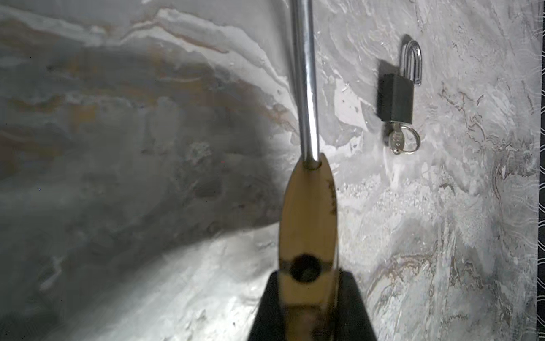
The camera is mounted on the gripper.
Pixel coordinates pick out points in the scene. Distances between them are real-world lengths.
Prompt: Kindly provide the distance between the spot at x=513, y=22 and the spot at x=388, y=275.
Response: Looks like 416 mm.

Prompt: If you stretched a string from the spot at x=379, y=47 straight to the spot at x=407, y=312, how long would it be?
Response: It's about 188 mm.

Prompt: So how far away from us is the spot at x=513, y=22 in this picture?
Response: Roughly 350 mm.

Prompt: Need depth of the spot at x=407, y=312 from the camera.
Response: Roughly 223 mm from the viewpoint.

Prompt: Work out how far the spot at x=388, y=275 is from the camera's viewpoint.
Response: I'd estimate 200 mm.

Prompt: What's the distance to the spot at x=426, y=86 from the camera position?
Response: Approximately 208 mm.

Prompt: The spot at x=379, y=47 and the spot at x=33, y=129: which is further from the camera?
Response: The spot at x=379, y=47 is farther.

